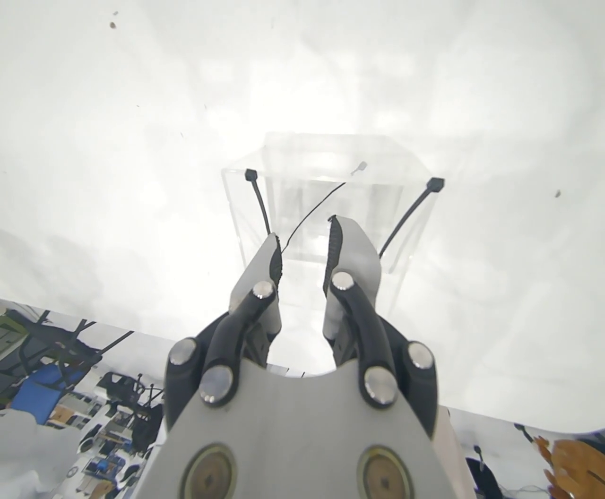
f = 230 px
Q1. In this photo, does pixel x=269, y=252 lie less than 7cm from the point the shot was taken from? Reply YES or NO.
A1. NO

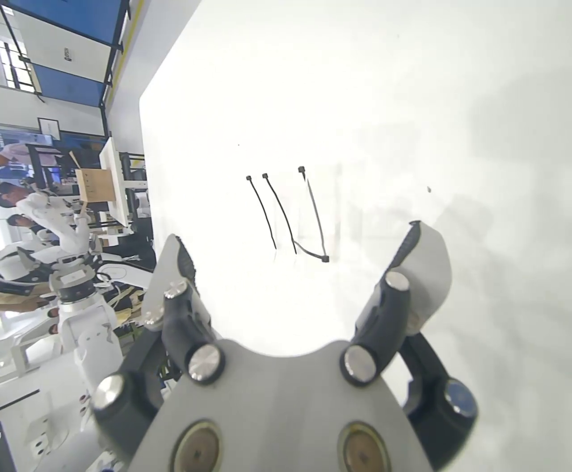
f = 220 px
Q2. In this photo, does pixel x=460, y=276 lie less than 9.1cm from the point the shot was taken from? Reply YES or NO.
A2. NO

